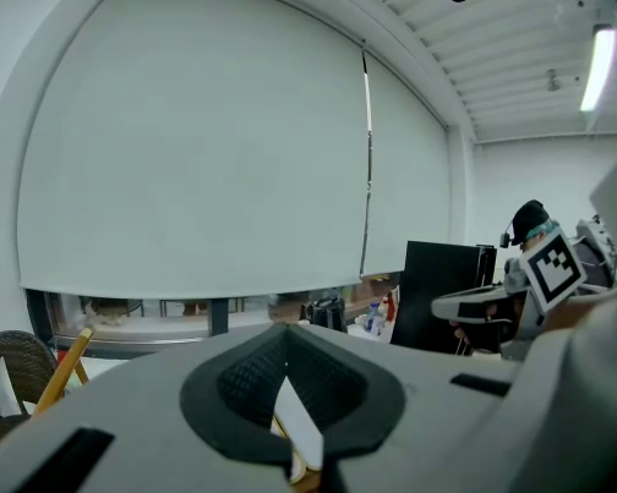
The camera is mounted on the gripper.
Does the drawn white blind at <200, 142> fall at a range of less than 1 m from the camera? yes
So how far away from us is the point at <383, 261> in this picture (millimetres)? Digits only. 1329
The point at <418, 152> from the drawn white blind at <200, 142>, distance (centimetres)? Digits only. 185.9
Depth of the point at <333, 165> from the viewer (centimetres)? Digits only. 96.3
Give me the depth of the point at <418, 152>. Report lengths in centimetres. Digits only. 156.4
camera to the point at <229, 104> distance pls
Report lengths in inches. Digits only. 24.1
